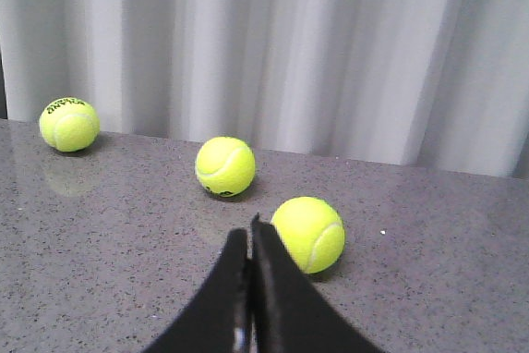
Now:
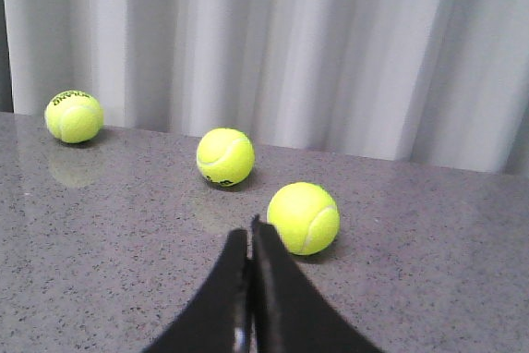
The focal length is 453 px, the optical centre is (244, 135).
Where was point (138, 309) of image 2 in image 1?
[135, 337]
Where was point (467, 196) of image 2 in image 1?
[476, 203]
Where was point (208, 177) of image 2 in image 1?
[207, 188]
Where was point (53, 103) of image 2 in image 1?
[47, 112]
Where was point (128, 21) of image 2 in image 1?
[124, 25]
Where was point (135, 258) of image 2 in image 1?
[131, 279]
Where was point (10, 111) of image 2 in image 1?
[4, 117]
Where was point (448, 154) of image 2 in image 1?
[455, 157]
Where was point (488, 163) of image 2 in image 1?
[498, 166]
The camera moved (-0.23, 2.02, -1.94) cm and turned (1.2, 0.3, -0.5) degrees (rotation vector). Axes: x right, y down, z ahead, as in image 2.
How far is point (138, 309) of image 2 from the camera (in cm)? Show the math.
In image 1: (135, 337)
Lens distortion: small
Without the rotation = (135, 337) rotated by (-1.2, -0.3, 0.5) degrees = (130, 348)
Disparity in y = 348 - 309 = 39 px
Pixels from centre = 348 - 135 = 213 px
Depth = (focal length × move down - pixels from centre × move ahead) / disparity = (453 × 2.02 - 213 × (-1.94)) / 39 = (915.06 - (-413.22)) / 39 = 1328.28 / 39 = 34.1 cm
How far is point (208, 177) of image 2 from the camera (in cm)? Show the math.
In image 1: (207, 188)
Lens distortion: small
Without the rotation = (207, 188) rotated by (-1.2, -0.3, 0.5) degrees = (204, 197)
Disparity in y = 197 - 177 = 20 px
Pixels from centre = 197 - 135 = 62 px
Depth = (focal length × move down - pixels from centre × move ahead) / disparity = (453 × 2.02 - 62 × (-1.94)) / 20 = (915.06 - (-120.28)) / 20 = 1035.34 / 20 = 51.8 cm
